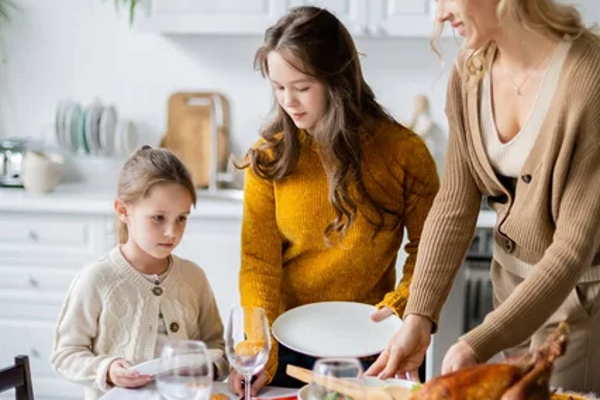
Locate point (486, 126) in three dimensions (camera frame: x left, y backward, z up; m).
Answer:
(-0.35, -1.95, 0.14)

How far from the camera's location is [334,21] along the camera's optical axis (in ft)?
7.27

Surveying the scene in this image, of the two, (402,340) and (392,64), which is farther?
(392,64)

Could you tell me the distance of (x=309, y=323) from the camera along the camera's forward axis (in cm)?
207

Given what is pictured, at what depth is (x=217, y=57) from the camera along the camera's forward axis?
13.8ft

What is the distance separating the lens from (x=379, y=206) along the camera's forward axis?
2282 mm

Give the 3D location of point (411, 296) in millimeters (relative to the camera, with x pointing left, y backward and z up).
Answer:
(-208, -1936, -179)

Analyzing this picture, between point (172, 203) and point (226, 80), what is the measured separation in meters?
2.00

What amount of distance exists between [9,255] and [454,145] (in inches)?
88.8

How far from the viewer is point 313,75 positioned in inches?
85.2

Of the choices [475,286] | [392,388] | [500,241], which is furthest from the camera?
[475,286]

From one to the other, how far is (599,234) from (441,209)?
333 mm

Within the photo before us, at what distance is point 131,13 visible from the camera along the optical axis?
3896 mm

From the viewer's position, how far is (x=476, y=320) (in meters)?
3.62

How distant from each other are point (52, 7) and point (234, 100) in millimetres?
852

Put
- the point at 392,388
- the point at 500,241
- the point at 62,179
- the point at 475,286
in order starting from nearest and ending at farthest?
the point at 392,388 < the point at 500,241 < the point at 475,286 < the point at 62,179

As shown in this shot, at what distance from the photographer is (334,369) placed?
1.37m

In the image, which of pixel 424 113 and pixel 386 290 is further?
pixel 424 113

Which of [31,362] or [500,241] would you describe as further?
[31,362]

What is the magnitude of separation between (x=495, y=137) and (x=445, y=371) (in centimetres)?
52

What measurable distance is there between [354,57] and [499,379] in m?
1.04

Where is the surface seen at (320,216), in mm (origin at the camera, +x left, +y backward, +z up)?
(-45, -2263, -35)

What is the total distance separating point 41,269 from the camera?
3771mm
